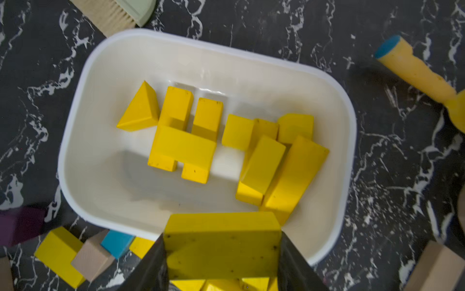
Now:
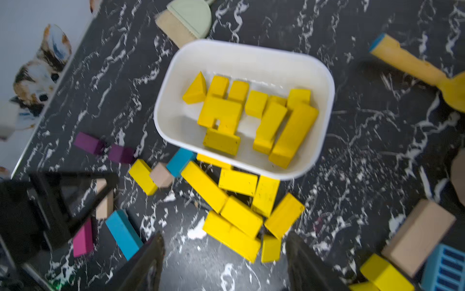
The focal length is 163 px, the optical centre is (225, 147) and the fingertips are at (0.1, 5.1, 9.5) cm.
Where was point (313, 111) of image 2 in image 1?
[321, 150]
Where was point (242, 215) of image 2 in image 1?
out of view
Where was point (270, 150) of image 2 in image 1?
[260, 201]
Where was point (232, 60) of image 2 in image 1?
[196, 67]
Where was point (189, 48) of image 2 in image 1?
[119, 45]
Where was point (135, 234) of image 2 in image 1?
out of view
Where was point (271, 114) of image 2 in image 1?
[262, 158]
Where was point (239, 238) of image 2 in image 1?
out of view
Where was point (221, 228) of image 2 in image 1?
out of view
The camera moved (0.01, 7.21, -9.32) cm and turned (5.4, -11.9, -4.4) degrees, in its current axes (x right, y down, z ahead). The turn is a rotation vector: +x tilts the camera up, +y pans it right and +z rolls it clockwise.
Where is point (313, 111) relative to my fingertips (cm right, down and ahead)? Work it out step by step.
Same point in image 1: (321, 150)
Lens distortion: small
With the camera's turn undone = (321, 150) rotated by (-5.4, 11.9, 4.4) degrees = (374, 177)
Parallax in y = 177 - 111 = 66 px
Pixels from centre = 177 - 147 = 30 px
Depth = (focal length * move down - pixels from centre * move ahead) / parallax = (163 * 7.21 - 30 * (-9.32)) / 66 = (1175.23 - (-279.6)) / 66 = 1454.83 / 66 = 22.0 cm
Right of the camera ≈ 11.8 cm
Down from the camera ≈ -4.5 cm
From the fingertips = (right, down, depth) - fingertips = (11.8, -4.5, 22.0) - (0.1, 5.1, 9.5) = (11.7, -9.6, 12.5) cm
Between the fingers? no
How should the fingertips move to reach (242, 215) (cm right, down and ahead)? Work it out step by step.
Same point in image 1: out of view, so can't triangulate
Depth ≈ 24.0 cm
Right of the camera ≈ 2.5 cm
Down from the camera ≈ 9.4 cm
From the fingertips = (right, down, depth) - fingertips = (2.5, 9.4, 24.0) - (0.1, 5.1, 9.5) = (2.4, 4.3, 14.5) cm
Between the fingers? no
